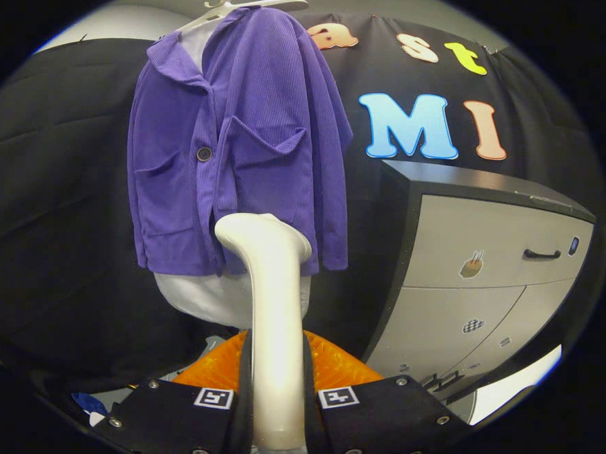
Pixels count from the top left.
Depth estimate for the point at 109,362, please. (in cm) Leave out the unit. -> 54.5
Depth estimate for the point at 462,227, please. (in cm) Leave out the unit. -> 23.2
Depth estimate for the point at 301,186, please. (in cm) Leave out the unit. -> 27.3
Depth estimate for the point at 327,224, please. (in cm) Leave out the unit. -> 29.8
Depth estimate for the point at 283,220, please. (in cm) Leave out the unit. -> 28.3
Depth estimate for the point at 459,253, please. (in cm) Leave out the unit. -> 24.5
